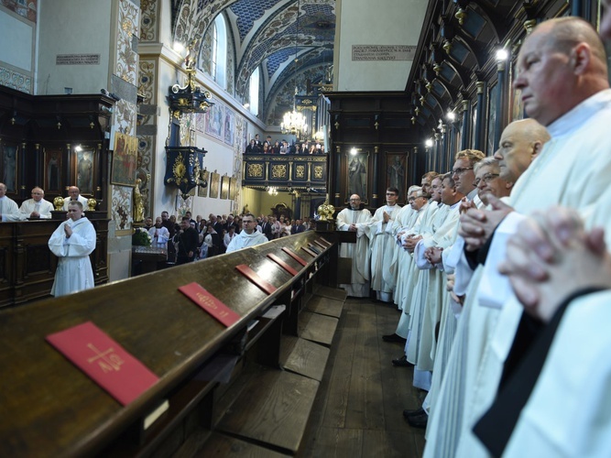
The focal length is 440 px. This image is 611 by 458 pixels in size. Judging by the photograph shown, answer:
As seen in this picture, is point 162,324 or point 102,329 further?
point 162,324

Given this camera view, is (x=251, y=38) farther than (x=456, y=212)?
Yes

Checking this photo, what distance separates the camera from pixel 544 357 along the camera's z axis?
2.50 ft

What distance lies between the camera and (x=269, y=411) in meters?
2.64

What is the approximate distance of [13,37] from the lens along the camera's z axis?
411 inches

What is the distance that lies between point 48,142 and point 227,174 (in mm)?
9845

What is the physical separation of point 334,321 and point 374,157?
595cm

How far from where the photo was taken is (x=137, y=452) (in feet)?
4.82

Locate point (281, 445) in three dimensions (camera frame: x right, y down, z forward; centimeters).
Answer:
(-12, 111, 227)

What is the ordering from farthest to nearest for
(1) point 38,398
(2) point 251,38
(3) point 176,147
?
(2) point 251,38, (3) point 176,147, (1) point 38,398

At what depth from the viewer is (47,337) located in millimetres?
1204

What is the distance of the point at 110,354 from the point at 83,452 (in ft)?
1.21

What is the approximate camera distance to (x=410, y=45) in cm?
1057

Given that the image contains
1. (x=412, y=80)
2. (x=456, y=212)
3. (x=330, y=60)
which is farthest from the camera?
(x=330, y=60)

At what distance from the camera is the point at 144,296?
1.76m

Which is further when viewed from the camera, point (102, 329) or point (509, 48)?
point (509, 48)

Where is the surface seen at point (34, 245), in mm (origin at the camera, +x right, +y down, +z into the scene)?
(-4440, 263, 7344)

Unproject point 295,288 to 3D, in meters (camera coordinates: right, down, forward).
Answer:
(-0.11, 0.65, 4.89)

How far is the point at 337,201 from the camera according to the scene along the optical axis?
10.5m

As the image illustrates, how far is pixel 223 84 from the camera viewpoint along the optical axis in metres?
19.6

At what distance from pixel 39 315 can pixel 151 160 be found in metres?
13.3

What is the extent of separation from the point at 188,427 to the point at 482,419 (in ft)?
5.64

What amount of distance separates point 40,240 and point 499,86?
23.9 feet
